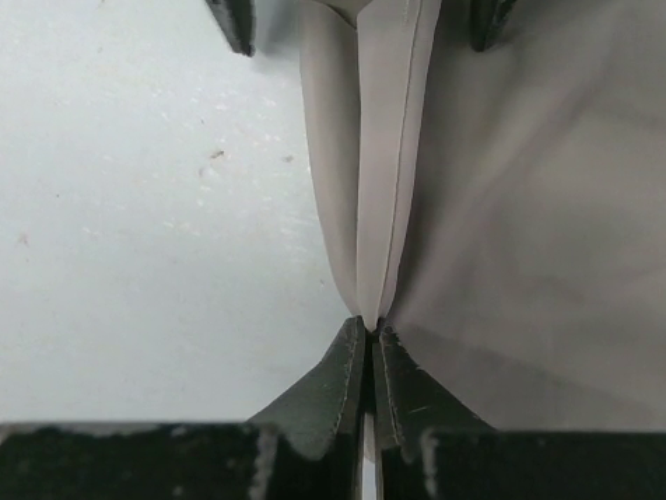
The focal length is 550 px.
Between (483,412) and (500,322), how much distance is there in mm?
27

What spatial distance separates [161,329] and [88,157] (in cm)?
5.5

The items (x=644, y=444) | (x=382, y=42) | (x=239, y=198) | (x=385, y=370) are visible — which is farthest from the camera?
(x=239, y=198)

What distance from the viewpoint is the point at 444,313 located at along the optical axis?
0.154 meters

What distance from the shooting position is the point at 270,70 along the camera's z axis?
0.157m

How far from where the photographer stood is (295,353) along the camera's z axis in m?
0.163

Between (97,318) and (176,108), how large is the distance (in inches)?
2.64

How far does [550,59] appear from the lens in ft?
0.475

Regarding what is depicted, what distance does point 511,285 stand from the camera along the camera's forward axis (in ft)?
0.499

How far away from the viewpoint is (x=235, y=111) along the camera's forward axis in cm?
15.9

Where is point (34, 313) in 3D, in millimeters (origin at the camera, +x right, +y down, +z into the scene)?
(-91, 19, 172)

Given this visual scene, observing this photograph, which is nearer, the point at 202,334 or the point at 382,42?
the point at 382,42

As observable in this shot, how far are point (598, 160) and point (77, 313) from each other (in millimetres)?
158

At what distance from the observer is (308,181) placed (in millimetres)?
158

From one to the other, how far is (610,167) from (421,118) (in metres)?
0.055

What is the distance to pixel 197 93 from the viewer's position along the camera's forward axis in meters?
0.160

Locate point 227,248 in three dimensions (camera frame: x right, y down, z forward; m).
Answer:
(-0.030, 0.000, 0.163)

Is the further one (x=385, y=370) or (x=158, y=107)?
(x=158, y=107)

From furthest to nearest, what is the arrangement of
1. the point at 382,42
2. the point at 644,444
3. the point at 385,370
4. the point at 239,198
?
the point at 239,198
the point at 382,42
the point at 385,370
the point at 644,444

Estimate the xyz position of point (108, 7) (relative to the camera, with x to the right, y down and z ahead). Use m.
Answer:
(-0.063, -0.068, 0.161)

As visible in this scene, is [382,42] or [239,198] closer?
[382,42]

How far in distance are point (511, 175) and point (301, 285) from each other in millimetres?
67

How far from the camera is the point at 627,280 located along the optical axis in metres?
0.149
